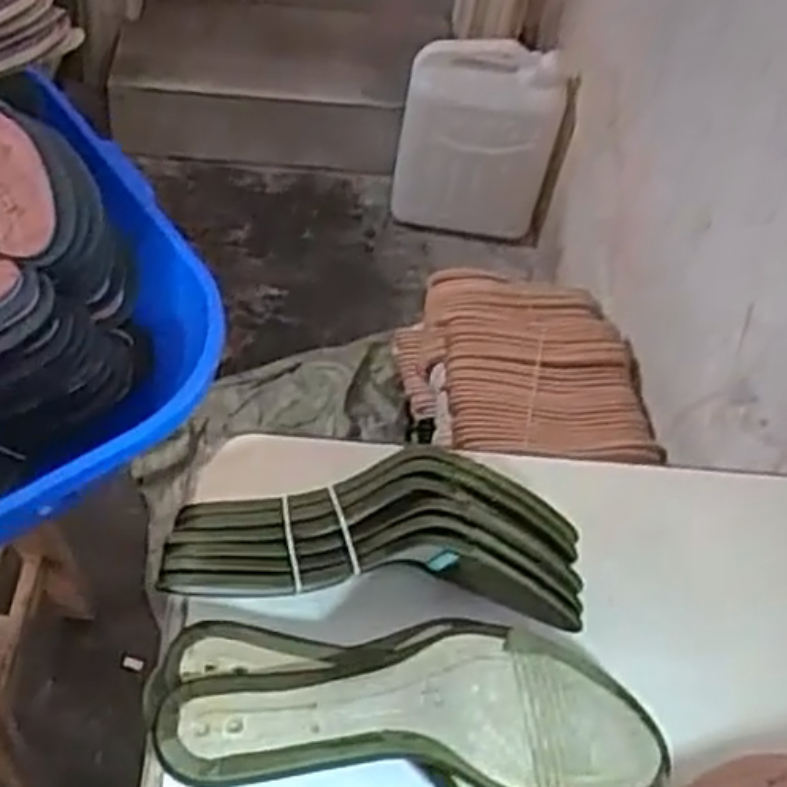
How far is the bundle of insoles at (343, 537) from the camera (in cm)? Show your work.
Edge pixels: (178, 510), (578, 548)
True span ≈ 23.0 cm
Apparent span = √((578 - 178)² + (548 - 510)²) = 402 px
Focal length ≈ 1010 px
Depth = focal length × true span / apparent span = 1010 × 23.0 / 402 = 57.8 cm
